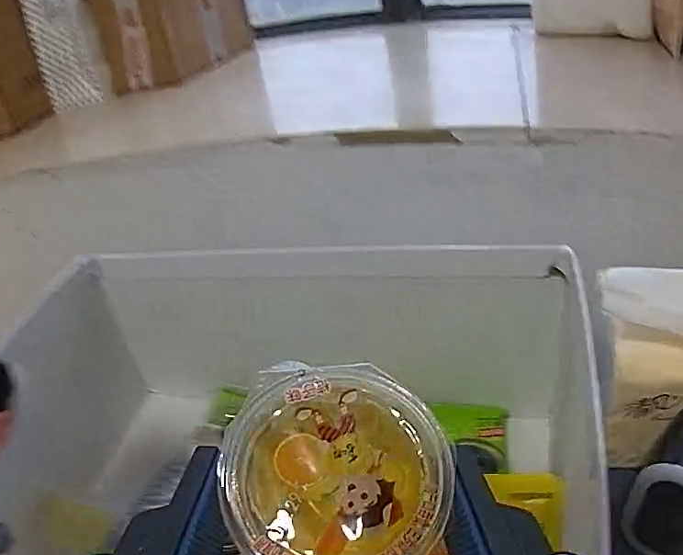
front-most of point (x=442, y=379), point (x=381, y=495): Point (x=381, y=495)
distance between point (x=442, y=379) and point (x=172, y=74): 59 cm
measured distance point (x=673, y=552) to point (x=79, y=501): 34 cm
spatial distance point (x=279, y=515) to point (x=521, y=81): 48 cm
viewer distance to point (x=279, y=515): 10 cm
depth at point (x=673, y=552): 21 cm
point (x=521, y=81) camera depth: 48 cm
